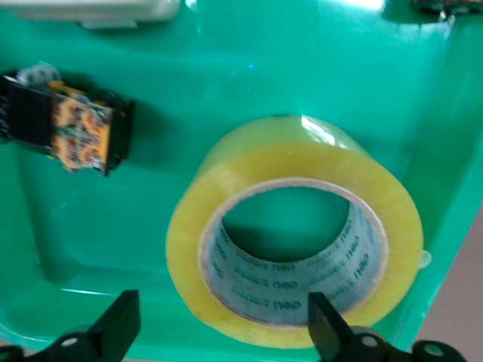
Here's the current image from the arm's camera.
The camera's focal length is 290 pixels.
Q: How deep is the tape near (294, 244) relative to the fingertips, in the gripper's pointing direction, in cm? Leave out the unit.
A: 2.0
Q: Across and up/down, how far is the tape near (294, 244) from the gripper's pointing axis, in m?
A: right 0.042, up 0.023
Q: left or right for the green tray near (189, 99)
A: left
